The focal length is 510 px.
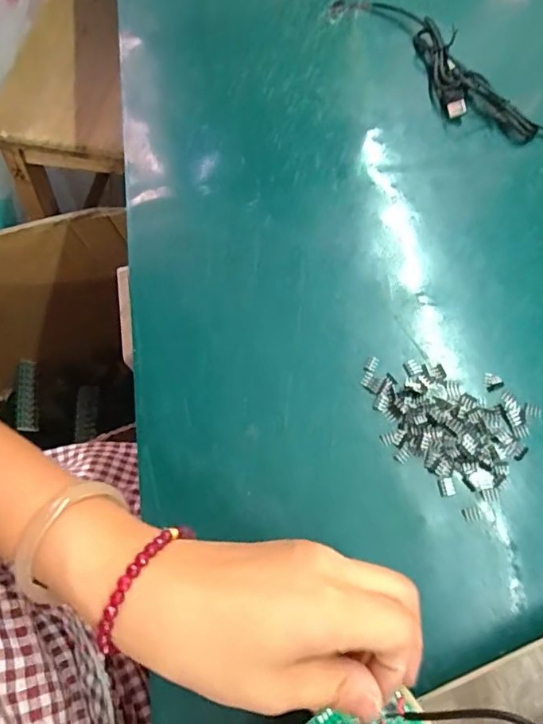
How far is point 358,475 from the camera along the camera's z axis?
31.4 cm

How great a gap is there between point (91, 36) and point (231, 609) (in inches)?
31.40

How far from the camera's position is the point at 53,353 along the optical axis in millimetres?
1039

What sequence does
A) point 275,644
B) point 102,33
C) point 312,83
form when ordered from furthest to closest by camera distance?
point 102,33, point 312,83, point 275,644

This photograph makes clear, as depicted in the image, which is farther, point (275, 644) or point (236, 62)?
point (236, 62)

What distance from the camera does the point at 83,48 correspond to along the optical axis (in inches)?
28.70

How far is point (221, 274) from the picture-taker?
0.369 metres

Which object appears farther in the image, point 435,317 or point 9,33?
point 9,33

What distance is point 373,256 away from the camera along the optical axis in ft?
1.233

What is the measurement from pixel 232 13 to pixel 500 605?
1.780 feet

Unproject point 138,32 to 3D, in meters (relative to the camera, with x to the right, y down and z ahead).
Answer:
(-0.126, -0.312, 0.494)

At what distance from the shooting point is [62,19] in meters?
0.774

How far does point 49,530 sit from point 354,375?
201 mm

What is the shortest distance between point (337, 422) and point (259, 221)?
0.535ft

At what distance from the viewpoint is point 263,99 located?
1.406 ft

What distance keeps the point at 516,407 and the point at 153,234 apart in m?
0.281

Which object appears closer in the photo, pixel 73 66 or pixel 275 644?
pixel 275 644

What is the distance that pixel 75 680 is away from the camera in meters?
0.320

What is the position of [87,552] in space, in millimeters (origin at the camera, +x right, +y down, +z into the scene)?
(-81, 84, 224)

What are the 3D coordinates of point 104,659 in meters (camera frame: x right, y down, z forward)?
(-0.121, 0.217, 0.368)

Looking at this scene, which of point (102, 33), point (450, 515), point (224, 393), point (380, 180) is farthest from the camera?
point (102, 33)

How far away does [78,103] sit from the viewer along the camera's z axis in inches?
28.23

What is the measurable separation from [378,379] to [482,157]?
212 mm
